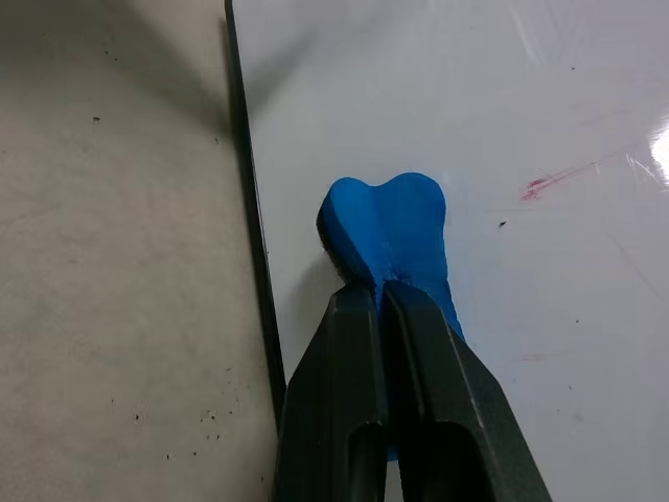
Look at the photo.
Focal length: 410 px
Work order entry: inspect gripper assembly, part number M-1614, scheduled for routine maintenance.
**Quick one: depth of the point at 559,181 (m)?**
about 0.107 metres

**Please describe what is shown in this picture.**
A dark gripper is positioned at a blue, bone-shaped object on a glossy white board with a dark edge and faint red marks, beside a beige surface scattered with dark specks.

**Checking: how far is the point at 73,413 from the point at 559,181 (m)?**
about 0.129 metres

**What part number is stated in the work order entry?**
M-1614

**need distance the blue eraser at 389,235 to the point at 241,222
Measure in m.**
about 0.070 metres

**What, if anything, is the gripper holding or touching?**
The gripper is holding a blue object that resembles an eraser.

**Find the depth of the point at 74,332. Measure in m.**
about 0.096 metres

